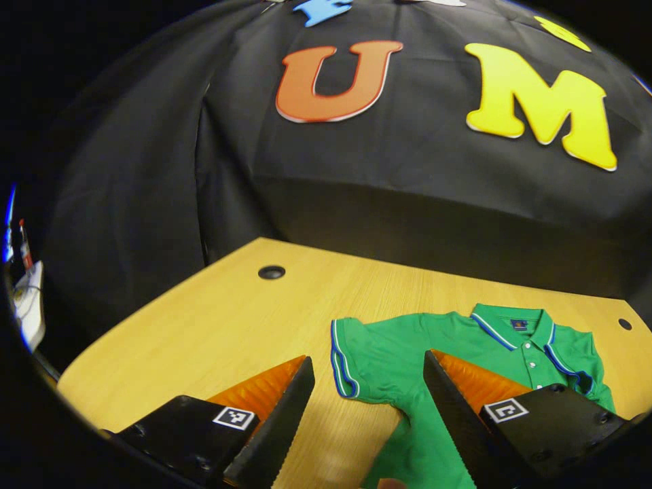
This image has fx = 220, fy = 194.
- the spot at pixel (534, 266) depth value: 299 mm.
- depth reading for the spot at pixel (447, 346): 220 mm.
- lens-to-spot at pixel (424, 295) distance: 343 mm.
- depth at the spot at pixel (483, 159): 273 mm.
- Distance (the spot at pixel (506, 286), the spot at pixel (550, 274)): 127 mm.
